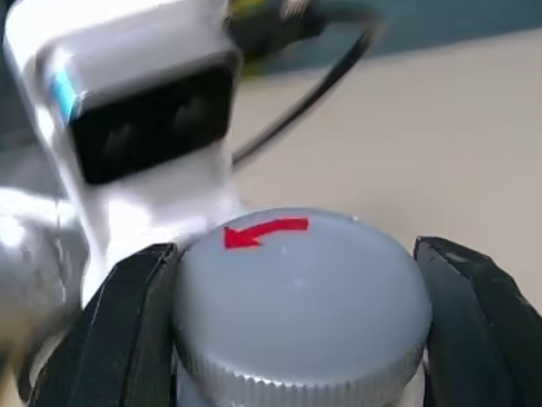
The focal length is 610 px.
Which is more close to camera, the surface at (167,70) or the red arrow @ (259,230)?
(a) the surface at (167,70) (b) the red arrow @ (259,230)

(b)

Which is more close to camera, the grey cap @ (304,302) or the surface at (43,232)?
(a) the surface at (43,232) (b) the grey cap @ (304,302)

(b)

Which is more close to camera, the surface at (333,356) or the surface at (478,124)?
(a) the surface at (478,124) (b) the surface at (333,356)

(b)

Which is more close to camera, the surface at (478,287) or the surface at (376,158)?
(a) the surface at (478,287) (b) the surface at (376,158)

(a)

